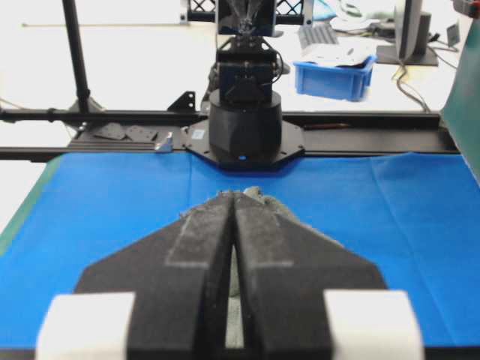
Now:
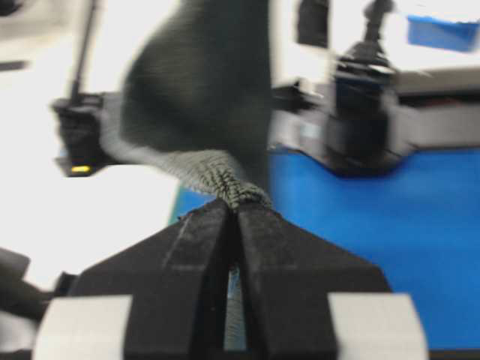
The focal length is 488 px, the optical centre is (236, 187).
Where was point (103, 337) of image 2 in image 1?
on the gripper
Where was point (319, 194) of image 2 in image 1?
[203, 185]
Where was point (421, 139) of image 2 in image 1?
[309, 148]
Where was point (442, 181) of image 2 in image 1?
[332, 175]
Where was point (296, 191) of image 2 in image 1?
[177, 182]
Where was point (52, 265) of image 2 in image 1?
out of view
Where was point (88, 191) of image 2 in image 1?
out of view
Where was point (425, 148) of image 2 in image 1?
[315, 153]
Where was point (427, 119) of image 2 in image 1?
[316, 134]
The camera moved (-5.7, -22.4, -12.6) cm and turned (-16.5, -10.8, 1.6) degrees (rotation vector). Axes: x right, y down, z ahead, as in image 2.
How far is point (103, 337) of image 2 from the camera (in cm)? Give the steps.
Match in image 1: it moves with the camera, so can't triangulate
Depth by eye: about 7.7 cm
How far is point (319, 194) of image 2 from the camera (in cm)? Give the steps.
Match in image 1: (203, 185)
Lens distortion: small
Without the rotation = (203, 185) rotated by (16.5, 10.8, -1.6) degrees = (294, 39)
Shift in y = 39 - 194 = -155 px
Pixels from centre = 39 - 187 = -148 px
Depth = (focal length * move down - pixels from centre * move ahead) / shift = (488 * (-22.4) - (-148) * (-12.6)) / (-155) = (-10931.2 - 1864.8) / (-155) = -12796 / (-155) = 82.6 cm
